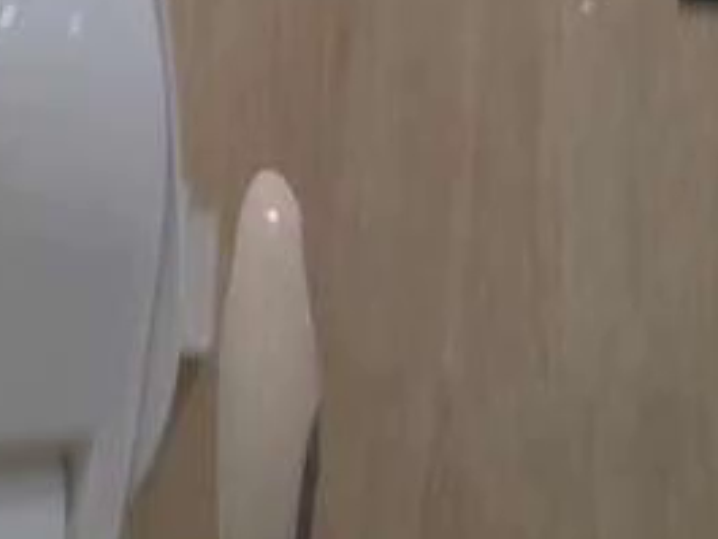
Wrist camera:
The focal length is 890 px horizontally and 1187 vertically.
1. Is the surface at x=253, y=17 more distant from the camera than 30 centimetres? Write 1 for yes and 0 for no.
1
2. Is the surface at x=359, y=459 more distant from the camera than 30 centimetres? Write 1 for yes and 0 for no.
1
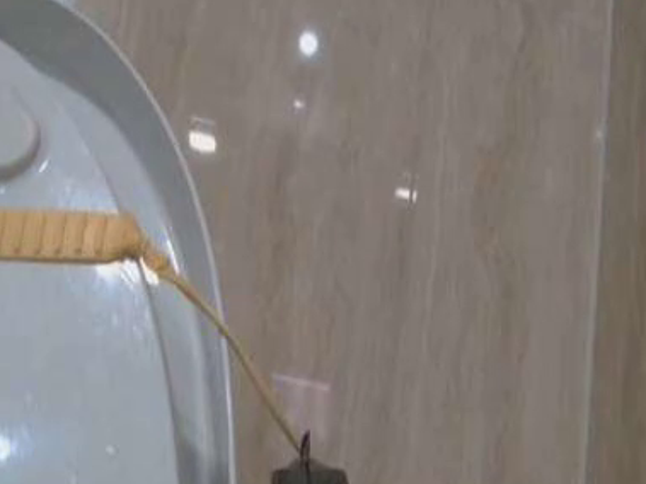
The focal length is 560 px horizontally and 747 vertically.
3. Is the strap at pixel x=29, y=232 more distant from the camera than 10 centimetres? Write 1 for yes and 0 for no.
1
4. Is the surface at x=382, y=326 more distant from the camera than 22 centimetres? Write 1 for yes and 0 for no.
1
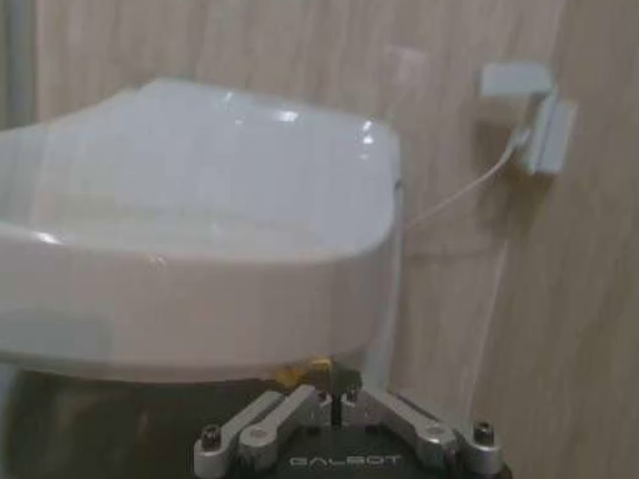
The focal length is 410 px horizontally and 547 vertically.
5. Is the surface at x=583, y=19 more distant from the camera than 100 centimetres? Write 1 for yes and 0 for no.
0
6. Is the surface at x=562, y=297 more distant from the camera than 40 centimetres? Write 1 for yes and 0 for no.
1
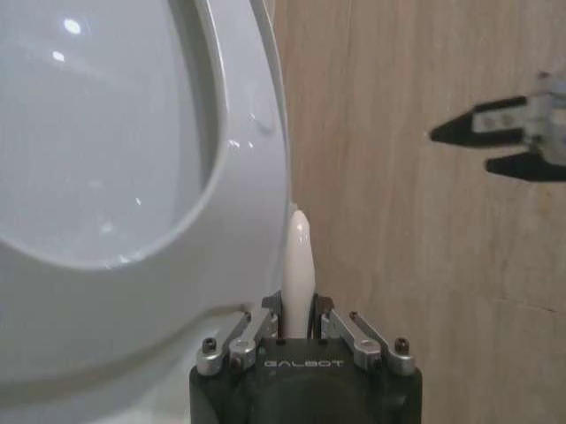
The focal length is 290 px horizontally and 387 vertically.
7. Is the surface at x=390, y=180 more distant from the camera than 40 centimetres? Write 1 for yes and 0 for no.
1
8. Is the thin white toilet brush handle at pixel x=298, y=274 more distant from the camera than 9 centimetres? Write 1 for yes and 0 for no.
1
